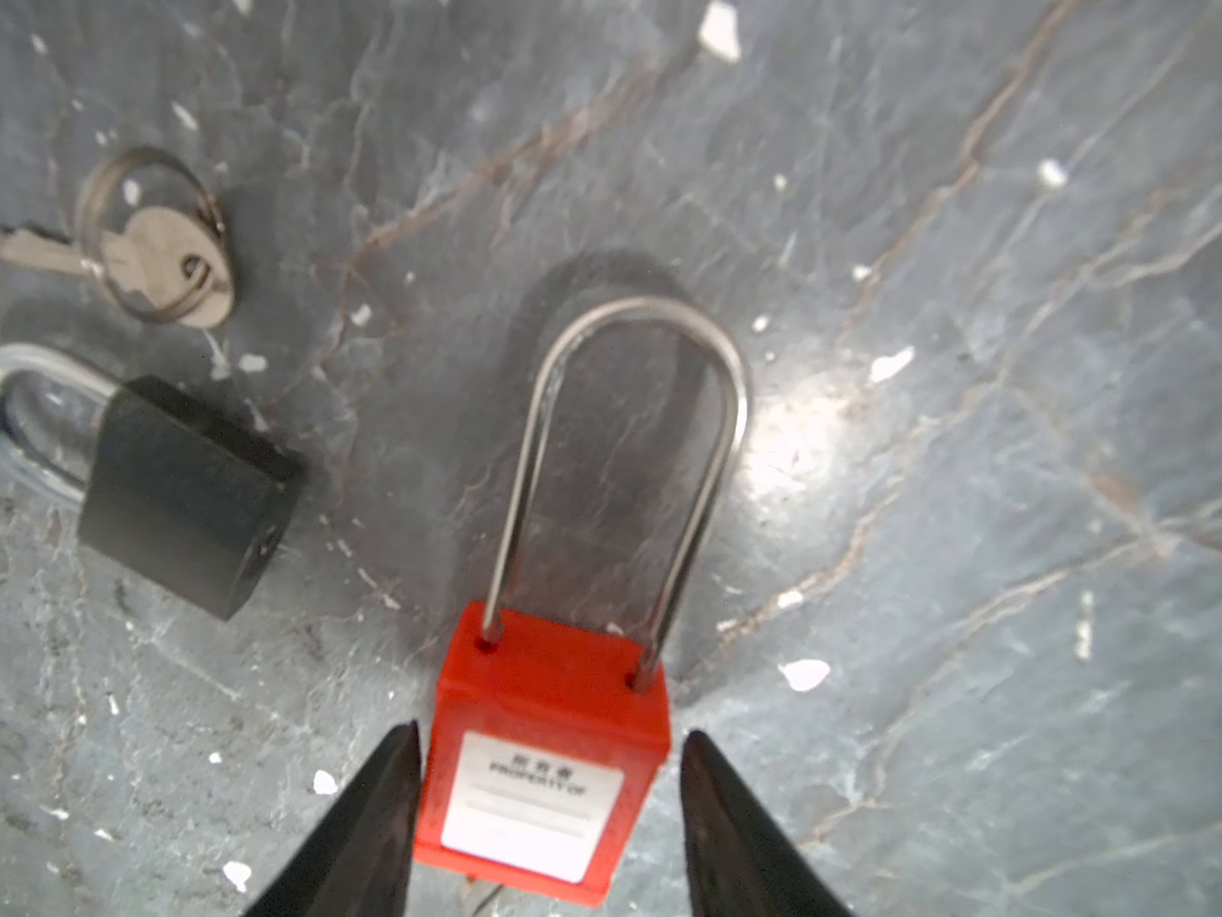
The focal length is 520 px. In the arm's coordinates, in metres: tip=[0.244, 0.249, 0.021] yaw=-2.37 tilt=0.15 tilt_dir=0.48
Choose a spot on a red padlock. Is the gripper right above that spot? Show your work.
Red padlock: pixel (548, 743)
Going straight down, the gripper lands at: (543, 752)
Gap right in the image ≈ 0.002 m
Gap up in the image ≈ 0.012 m
Image right, in the arm's axes = (cos(yaw), sin(yaw)) = (cos(-2.37), sin(-2.37)) = (-0.717, -0.697)
Image up, in the arm's axes = (-sin(yaw), cos(yaw)) = (0.697, -0.717)
Move = gap right × image right + gap up × image up = 0.002 × (-0.717, -0.697) + 0.012 × (0.697, -0.717) = (0.007, -0.010) m
New position = tip + move = (0.244, 0.249) + (0.007, -0.010) = (0.251, 0.239) m
Length of the move = √(0.007² + (-0.010)²) = 0.012 m
Lined up (within 0.02 m)? 0.012 < 0.02, so yes
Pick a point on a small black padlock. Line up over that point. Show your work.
Small black padlock: pixel (187, 498)
Going straight down, the gripper lands at: (543, 752)
Gap right in the image ≈ -0.058 m
Gap up in the image ≈ 0.045 m
Image right, in the arm's axes = (cos(yaw), sin(yaw)) = (cos(-2.37), sin(-2.37)) = (-0.717, -0.697)
Image up, in the arm's axes = (-sin(yaw), cos(yaw)) = (0.697, -0.717)
Move = gap right × image right + gap up × image up = -0.058 × (-0.717, -0.697) + 0.045 × (0.697, -0.717) = (0.073, 0.008) m
New position = tip + move = (0.244, 0.249) + (0.073, 0.008) = (0.317, 0.257) m
Length of the move = √(0.073² + 0.008²) = 0.073 m
Lined up before moving (within 0.02 m)? 0.073 ≥ 0.02, so no
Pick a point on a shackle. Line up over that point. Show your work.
Shackle: pixel (640, 310)
Going straight down, the gripper lands at: (543, 752)
Gap right in the image ≈ 0.013 m
Gap up in the image ≈ 0.072 m
Image right, in the arm's axes = (cos(yaw), sin(yaw)) = (cos(-2.37), sin(-2.37)) = (-0.717, -0.697)
Image up, in the arm's axes = (-sin(yaw), cos(yaw)) = (0.697, -0.717)
Move = gap right × image right + gap up × image up = 0.013 × (-0.717, -0.697) + 0.072 × (0.697, -0.717) = (0.041, -0.061) m
New position = tip + move = (0.244, 0.249) + (0.041, -0.061) = (0.285, 0.188) m
Length of the move = √(0.041² + (-0.061)²) = 0.073 m
Lined up before moving (within 0.02 m)? 0.073 ≥ 0.02, so no
